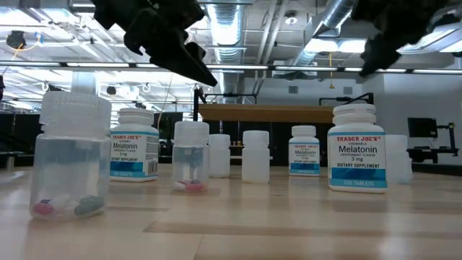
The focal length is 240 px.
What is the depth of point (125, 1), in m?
0.360
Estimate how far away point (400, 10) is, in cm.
31.2
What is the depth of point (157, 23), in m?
0.317
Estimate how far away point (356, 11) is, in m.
0.386
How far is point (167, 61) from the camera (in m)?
0.334
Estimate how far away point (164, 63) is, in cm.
33.3
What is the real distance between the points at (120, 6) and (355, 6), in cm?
36.9
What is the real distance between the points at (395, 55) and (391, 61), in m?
0.013
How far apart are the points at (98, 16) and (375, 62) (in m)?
0.421
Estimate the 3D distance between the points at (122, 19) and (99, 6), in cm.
4.6
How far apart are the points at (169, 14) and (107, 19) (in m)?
0.119
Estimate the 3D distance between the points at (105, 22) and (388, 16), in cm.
42.7
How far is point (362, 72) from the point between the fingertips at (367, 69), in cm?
1.8
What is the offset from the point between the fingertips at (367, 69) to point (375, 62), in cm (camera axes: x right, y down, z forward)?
-0.2, -0.5, -2.1
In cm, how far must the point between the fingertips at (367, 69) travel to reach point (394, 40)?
4.8
